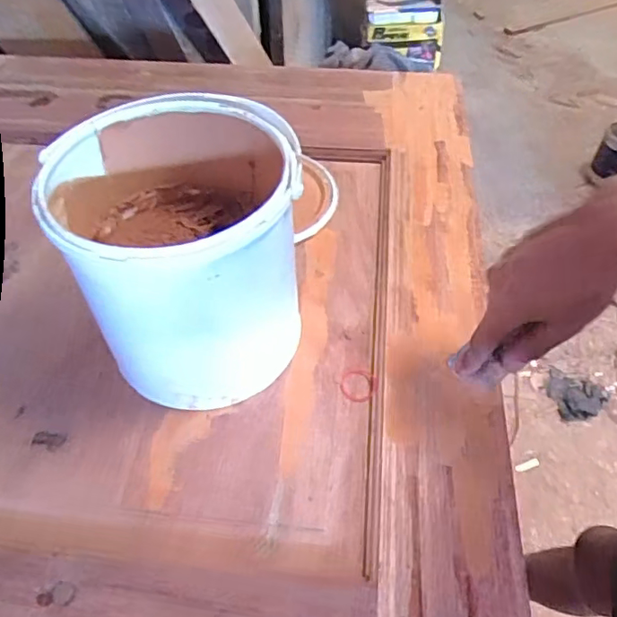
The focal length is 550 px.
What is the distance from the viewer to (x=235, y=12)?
3.765 feet

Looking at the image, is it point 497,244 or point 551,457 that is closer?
point 551,457

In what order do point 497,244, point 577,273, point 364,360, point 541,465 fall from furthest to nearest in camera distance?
1. point 497,244
2. point 541,465
3. point 364,360
4. point 577,273

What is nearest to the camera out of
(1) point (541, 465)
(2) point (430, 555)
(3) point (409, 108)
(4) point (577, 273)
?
(4) point (577, 273)

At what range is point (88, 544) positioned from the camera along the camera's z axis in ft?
1.354

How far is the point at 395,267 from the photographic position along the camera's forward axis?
579 millimetres

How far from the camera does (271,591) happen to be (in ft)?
1.253

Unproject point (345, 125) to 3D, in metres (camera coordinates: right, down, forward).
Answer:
(0.050, -0.248, 0.748)

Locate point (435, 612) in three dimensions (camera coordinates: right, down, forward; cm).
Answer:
(8.5, 20.3, 37.0)

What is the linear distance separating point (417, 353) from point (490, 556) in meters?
0.179

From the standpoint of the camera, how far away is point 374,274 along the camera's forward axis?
1.922ft

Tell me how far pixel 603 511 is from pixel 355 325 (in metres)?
1.110

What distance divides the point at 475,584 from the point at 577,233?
24.5 centimetres

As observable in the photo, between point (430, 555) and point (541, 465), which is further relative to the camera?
point (541, 465)

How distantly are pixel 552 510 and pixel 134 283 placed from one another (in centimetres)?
126.8

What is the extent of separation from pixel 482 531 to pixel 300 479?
14.0 centimetres

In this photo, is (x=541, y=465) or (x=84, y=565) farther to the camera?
(x=541, y=465)

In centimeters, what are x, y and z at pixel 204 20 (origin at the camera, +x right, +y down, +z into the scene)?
(-20.2, -55.8, 107.0)

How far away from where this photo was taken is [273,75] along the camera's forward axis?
85.1 centimetres

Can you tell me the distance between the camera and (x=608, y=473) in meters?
1.373

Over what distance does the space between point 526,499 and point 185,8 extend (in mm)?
1303

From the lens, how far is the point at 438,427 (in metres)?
0.459

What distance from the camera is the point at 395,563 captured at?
0.391 meters
